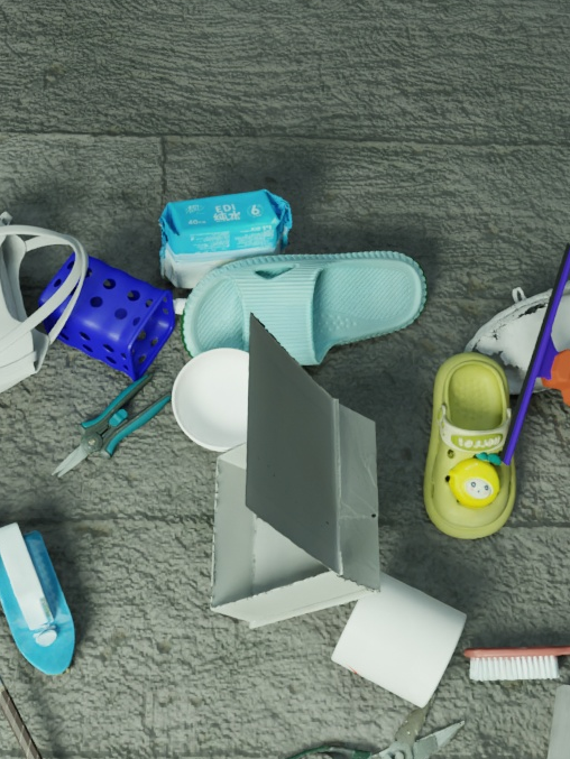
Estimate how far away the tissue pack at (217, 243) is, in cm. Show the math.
Endpoints: (160, 246), (291, 227)
Physical span ≈ 14.2 cm
Span in pixels = √((291 - 160)² + (246 - 227)²) = 132 px
Focal length ≈ 1030 px
Depth = focal length × physical span / span in pixels = 1030 × 14.2 / 132 = 110.8 cm
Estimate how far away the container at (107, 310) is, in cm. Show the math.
Endpoints: (50, 280), (165, 343)
Physical span ≈ 13.7 cm
Span in pixels = √((165 - 50)² + (343 - 280)²) = 131 px
Depth = focal length × physical span / span in pixels = 1030 × 13.7 / 131 = 107.7 cm
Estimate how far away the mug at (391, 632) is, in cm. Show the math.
Endpoints: (350, 614), (448, 664)
Physical span ≈ 10.0 cm
Span in pixels = √((448 - 350)² + (664 - 614)²) = 110 px
Depth = focal length × physical span / span in pixels = 1030 × 10.0 / 110 = 93.6 cm
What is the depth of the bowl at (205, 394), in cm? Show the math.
Endpoints: (216, 348), (216, 452)
Physical span ≈ 10.5 cm
Span in pixels = 452 - 348 = 104 px
Depth = focal length × physical span / span in pixels = 1030 × 10.5 / 104 = 104.0 cm
